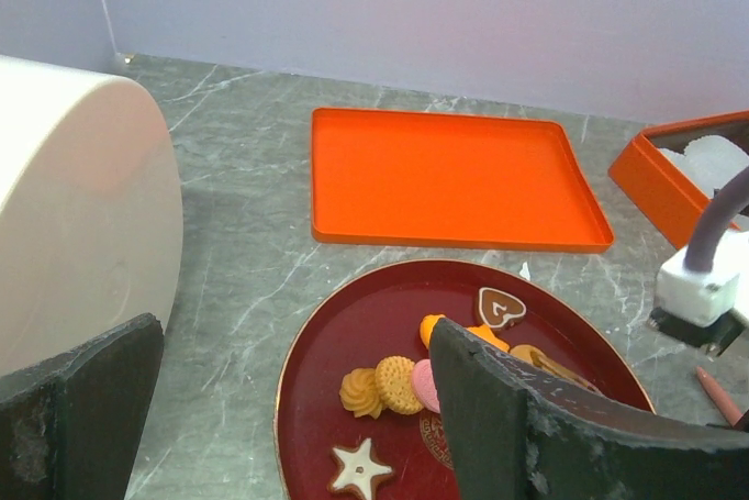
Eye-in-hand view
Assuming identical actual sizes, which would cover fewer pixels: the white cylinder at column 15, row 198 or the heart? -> The heart
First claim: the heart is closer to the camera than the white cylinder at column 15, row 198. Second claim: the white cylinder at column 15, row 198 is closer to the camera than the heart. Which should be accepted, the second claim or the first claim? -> The second claim
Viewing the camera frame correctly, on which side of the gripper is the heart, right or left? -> Right
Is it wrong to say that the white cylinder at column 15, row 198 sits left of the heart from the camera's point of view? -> No
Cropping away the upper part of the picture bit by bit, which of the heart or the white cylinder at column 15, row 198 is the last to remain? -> The heart
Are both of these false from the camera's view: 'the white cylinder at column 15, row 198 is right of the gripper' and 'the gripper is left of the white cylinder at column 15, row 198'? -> Yes
